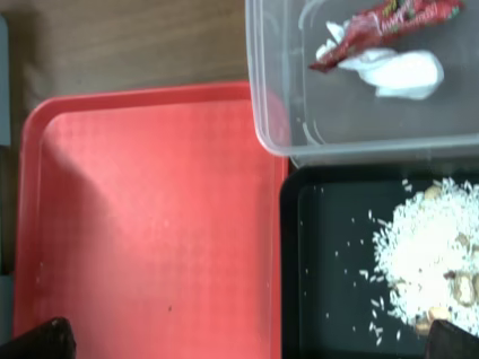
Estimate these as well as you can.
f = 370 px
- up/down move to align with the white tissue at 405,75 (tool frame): up: 0.044 metres
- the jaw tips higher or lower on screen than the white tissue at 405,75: lower
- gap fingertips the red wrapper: 0.298 metres
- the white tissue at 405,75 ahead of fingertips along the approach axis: 0.223 metres
